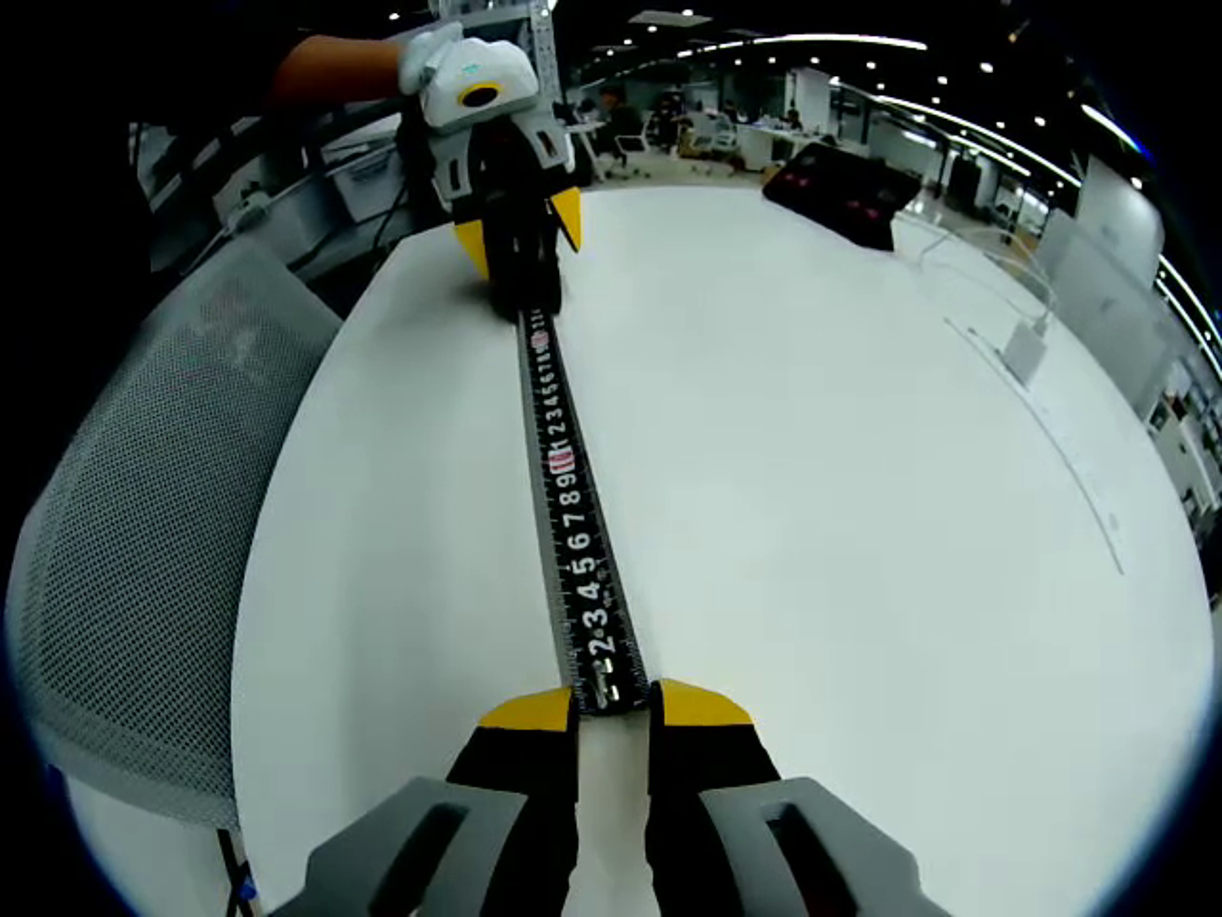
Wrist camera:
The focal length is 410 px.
Would the tape measure make it through a 5 cm-wide passage? True or false?
=> True.
